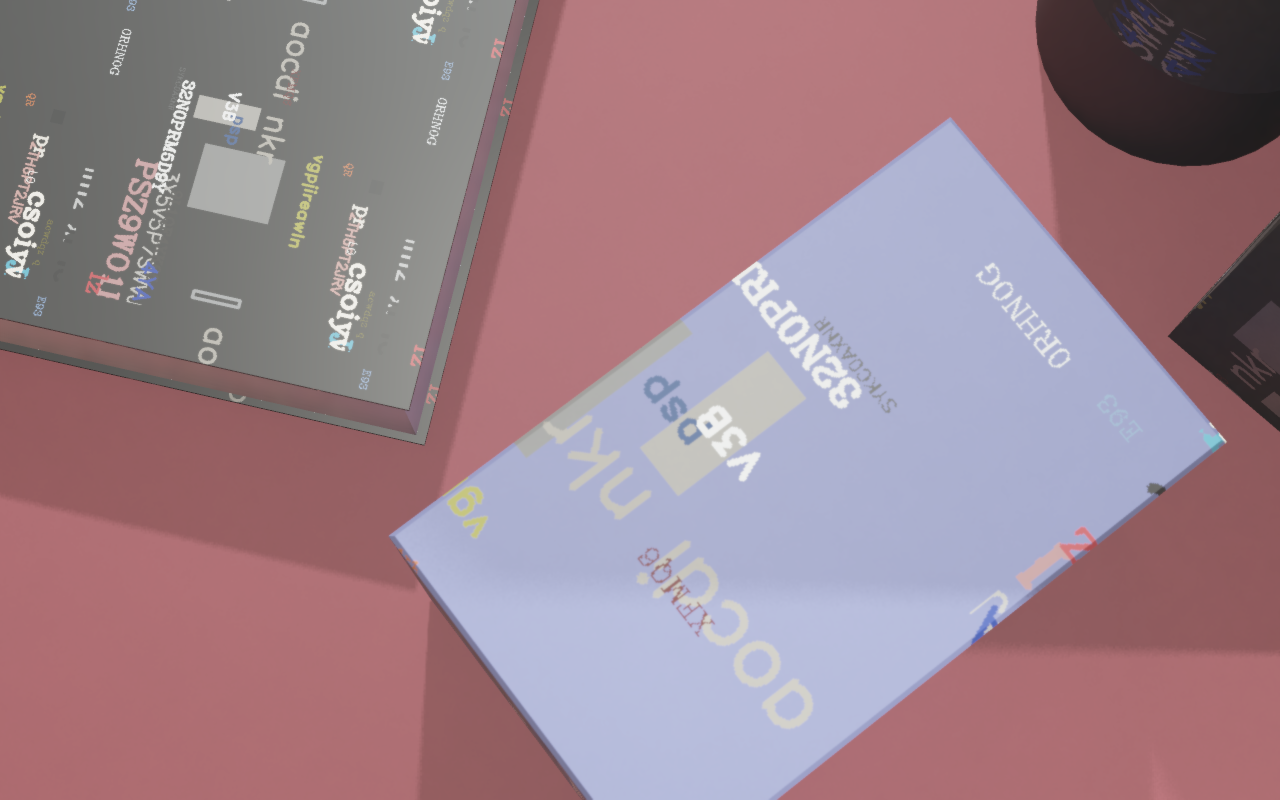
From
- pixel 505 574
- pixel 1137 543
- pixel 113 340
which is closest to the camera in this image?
pixel 505 574

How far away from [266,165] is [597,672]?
124mm

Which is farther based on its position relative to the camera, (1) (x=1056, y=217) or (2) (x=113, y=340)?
(1) (x=1056, y=217)

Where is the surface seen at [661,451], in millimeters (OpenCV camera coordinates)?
(3, 8, 333)

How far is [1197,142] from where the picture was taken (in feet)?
1.342

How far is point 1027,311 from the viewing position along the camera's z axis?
1.111 ft

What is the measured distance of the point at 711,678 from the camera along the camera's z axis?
325mm

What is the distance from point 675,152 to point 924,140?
3.43 inches

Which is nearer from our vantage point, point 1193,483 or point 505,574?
point 505,574

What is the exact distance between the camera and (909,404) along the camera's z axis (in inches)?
13.18

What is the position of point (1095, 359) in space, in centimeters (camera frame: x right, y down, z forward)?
(7.4, -0.7, 33.7)

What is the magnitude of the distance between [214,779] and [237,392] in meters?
0.074

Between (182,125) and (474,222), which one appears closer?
(182,125)

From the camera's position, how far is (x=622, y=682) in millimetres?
324

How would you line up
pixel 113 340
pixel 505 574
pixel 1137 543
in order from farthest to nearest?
pixel 1137 543 > pixel 113 340 > pixel 505 574

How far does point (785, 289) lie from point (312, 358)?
0.093m

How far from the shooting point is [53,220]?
38.5 centimetres

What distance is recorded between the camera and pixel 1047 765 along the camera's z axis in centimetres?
39.5

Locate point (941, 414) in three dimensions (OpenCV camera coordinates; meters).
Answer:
(0.048, 0.002, 0.335)

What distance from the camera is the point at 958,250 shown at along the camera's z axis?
34.1 cm

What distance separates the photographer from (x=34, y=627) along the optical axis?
399 millimetres

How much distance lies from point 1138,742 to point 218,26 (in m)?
0.221

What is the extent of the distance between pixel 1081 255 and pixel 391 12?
14.5cm
